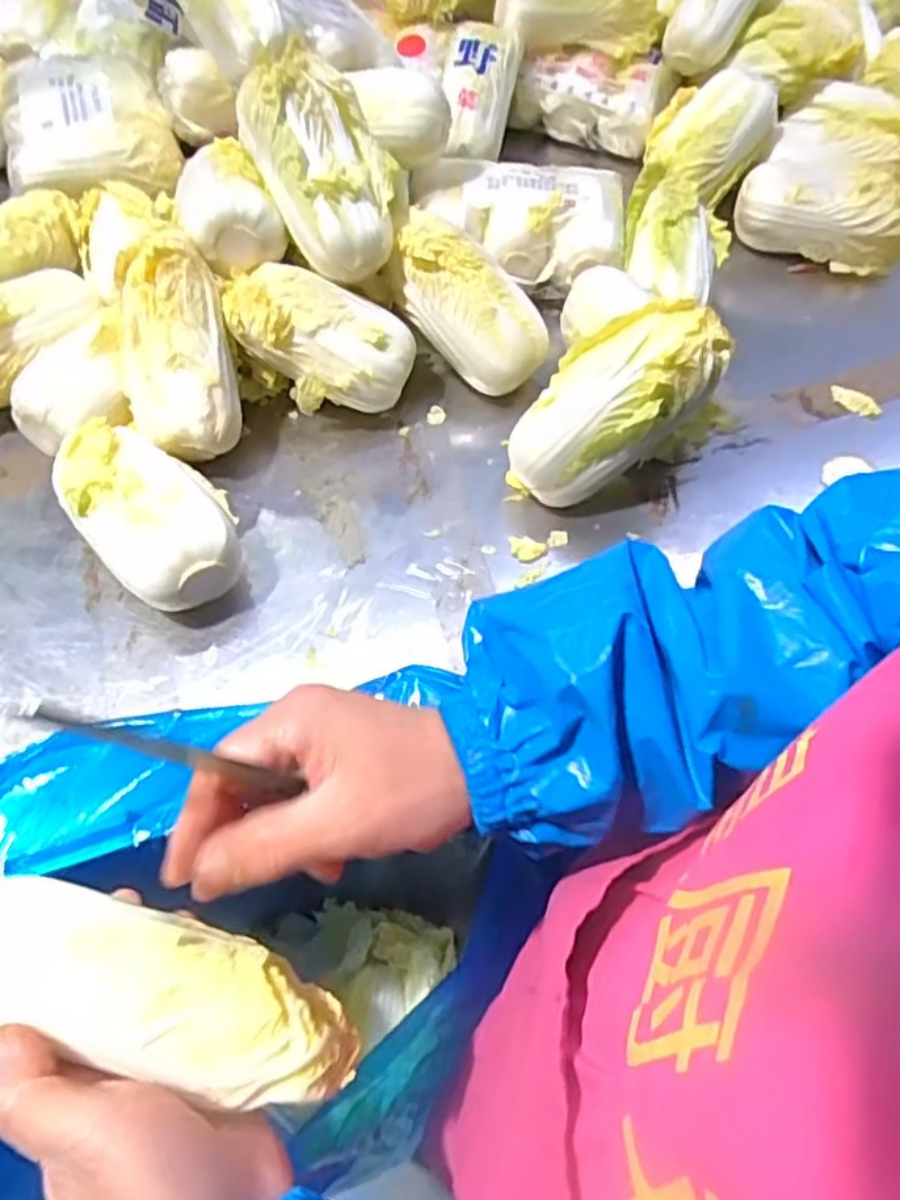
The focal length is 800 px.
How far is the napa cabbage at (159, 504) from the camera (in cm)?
53.7
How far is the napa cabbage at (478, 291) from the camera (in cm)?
63.6
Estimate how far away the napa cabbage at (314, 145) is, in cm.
59.0
